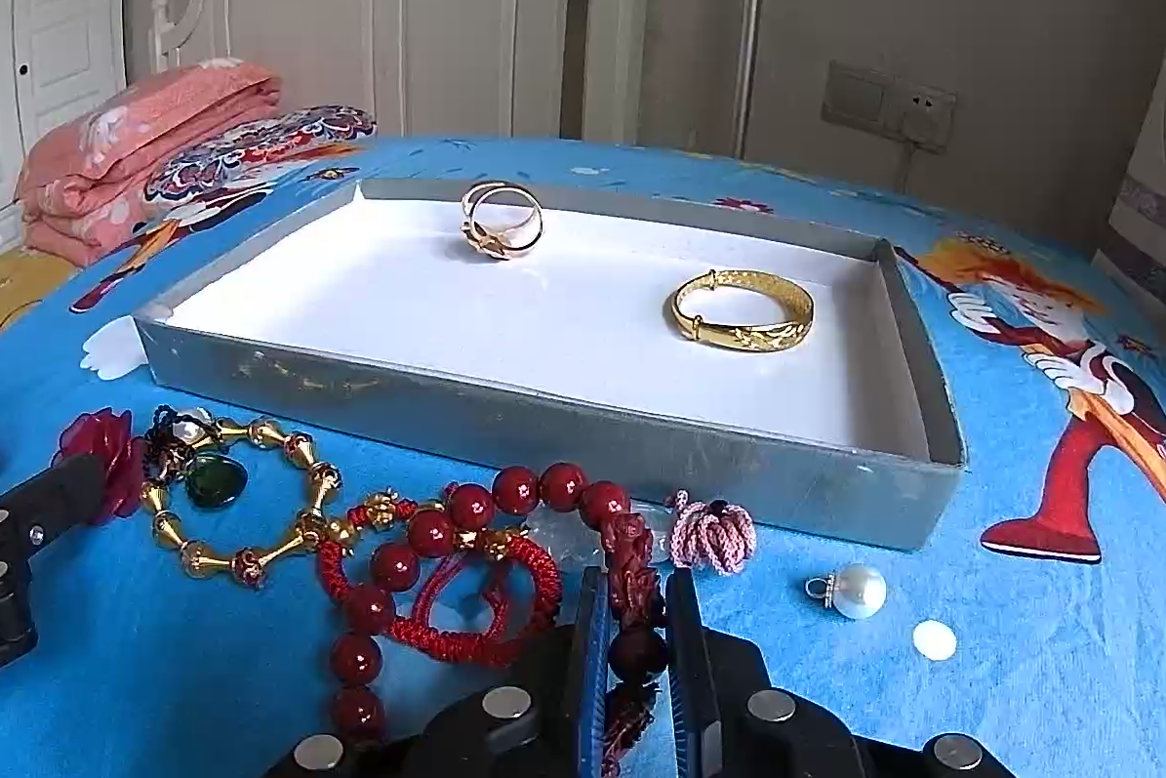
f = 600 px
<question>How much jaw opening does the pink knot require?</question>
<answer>2.0 cm</answer>
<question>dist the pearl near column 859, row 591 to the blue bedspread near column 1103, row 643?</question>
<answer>8.6 cm</answer>
